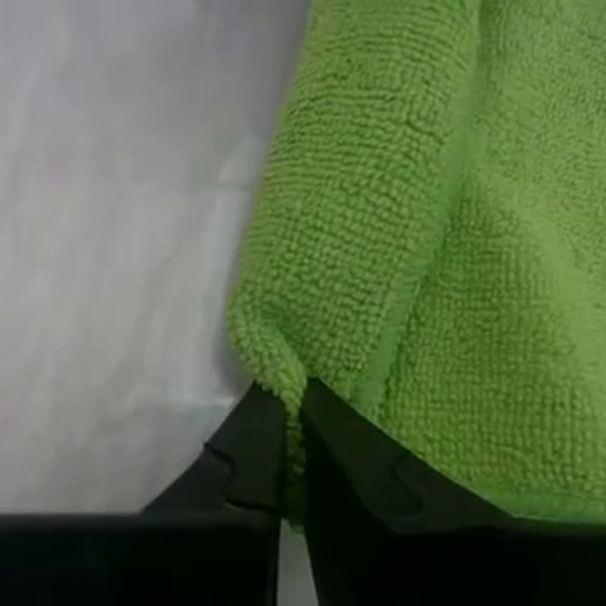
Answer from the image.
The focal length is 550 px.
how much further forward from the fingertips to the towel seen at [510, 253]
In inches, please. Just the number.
0.5
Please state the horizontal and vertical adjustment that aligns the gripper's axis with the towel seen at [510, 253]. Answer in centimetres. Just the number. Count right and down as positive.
+4.5, -2.7
